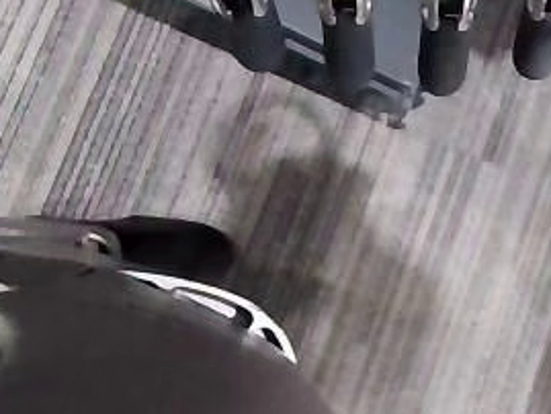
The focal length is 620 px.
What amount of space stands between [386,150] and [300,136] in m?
0.091

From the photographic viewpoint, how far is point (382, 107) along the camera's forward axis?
2.094ft

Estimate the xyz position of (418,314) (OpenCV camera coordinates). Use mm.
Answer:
(152, 115, 642)

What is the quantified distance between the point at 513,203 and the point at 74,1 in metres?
0.470

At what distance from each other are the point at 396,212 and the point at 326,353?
162 mm

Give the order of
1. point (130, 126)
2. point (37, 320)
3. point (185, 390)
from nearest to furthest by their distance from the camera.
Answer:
point (185, 390) < point (37, 320) < point (130, 126)

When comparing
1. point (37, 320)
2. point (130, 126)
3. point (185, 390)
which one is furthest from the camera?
point (130, 126)

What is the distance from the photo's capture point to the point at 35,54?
0.599m

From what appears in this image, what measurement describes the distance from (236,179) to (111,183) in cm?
10.7

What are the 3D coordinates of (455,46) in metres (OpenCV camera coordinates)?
(0.046, -0.042, 0.155)

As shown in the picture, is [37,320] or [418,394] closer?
[37,320]

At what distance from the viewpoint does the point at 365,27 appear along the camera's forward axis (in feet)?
0.523

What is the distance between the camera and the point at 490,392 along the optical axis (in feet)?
2.142

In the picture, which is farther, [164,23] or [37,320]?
[164,23]

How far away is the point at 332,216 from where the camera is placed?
630 millimetres

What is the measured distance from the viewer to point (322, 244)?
0.627 m

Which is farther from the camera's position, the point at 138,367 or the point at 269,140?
the point at 269,140

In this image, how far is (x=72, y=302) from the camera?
0.524 feet

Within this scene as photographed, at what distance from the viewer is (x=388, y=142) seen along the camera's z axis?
64.0 centimetres

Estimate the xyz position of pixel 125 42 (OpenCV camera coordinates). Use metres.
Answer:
(-0.127, -0.146, 0.606)

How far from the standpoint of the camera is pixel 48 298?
0.525 ft

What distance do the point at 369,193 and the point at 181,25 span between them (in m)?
0.235

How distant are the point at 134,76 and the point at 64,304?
475 mm
